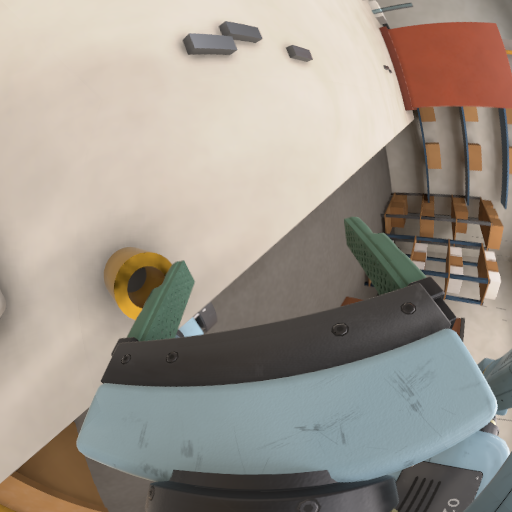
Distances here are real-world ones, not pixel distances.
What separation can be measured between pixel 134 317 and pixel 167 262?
0.048m

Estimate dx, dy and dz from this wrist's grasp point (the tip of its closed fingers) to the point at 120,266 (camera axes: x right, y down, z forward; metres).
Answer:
(-0.097, 0.010, -0.016)

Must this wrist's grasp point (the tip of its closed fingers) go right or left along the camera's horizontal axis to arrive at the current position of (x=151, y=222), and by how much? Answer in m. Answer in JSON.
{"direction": "left", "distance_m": 0.103}

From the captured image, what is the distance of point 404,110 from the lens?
153.0cm

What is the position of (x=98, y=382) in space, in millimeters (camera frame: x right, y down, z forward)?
(-153, 123, 163)

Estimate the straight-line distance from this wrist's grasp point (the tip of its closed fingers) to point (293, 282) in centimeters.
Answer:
178.1

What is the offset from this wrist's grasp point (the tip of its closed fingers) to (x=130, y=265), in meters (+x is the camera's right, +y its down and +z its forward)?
(-0.092, 0.009, -0.011)

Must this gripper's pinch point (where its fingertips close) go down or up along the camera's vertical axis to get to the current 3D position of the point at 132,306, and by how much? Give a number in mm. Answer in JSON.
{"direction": "down", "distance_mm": 38}

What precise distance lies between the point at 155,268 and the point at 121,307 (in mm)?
41

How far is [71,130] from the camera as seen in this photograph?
12.7cm

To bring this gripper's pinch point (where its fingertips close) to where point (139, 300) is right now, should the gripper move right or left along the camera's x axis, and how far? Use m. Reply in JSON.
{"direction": "left", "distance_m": 0.101}

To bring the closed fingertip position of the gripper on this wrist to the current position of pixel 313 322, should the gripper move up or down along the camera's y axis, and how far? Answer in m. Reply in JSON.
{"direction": "down", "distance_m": 0.021}

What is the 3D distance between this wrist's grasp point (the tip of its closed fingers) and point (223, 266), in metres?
0.121

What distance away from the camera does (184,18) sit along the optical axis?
0.164 m

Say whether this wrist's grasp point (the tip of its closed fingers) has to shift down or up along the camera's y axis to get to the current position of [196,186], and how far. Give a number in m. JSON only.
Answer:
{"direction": "up", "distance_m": 0.070}

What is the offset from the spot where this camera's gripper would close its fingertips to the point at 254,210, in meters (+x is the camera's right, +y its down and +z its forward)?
(-0.008, -0.056, 0.138)

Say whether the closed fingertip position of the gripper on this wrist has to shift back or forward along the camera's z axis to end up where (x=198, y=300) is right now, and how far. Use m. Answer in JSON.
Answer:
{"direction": "forward", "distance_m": 0.092}

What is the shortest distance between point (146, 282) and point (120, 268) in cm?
6.2

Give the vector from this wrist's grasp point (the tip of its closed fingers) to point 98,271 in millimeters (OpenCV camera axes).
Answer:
(-140, 16, 12)

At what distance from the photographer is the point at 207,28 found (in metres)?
0.190
